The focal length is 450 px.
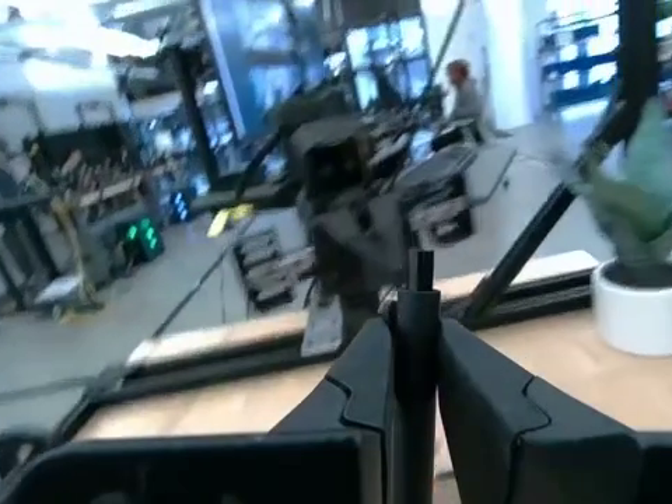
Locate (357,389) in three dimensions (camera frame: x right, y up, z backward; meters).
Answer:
(0.004, -0.022, -0.071)

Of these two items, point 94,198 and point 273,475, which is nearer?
point 273,475

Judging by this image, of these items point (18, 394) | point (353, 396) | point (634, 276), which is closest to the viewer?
point (353, 396)

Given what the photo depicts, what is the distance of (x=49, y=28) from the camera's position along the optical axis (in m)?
4.41

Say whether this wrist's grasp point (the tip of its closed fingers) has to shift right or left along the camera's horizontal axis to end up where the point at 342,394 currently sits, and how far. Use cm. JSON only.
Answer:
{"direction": "left", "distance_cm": 1.8}

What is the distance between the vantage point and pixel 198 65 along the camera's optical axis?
116.9 centimetres

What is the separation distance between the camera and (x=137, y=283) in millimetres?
4060

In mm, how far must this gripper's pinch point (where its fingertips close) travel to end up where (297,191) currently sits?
249

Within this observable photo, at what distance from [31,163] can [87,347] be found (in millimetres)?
1924

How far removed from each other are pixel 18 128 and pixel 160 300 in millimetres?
2302

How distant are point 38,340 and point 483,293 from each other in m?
3.61

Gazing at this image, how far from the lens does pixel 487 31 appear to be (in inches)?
165.56

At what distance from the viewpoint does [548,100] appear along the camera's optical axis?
4459 mm

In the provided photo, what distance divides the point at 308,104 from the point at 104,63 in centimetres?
513.0

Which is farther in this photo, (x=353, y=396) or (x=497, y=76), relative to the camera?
(x=497, y=76)

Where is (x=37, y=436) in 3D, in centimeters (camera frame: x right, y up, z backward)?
(-33.1, -20.5, -52.5)

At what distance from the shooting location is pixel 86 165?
4.26 metres

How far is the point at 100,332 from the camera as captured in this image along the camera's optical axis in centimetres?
319.8

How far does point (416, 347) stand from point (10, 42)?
17.955ft

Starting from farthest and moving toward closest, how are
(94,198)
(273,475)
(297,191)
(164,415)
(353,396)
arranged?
(94,198), (164,415), (297,191), (353,396), (273,475)

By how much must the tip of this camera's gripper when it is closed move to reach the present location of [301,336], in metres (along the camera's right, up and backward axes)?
(-0.064, -0.094, -0.508)

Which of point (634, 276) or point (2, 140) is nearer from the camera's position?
point (634, 276)

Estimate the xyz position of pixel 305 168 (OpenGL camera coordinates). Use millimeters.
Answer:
(-21, 60, -328)

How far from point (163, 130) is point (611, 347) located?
5.02 m

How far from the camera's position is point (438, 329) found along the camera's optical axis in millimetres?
99

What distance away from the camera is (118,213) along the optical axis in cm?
445.8

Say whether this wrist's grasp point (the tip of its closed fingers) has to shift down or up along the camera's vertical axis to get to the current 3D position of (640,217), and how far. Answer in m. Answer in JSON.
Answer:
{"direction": "up", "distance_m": 0.052}
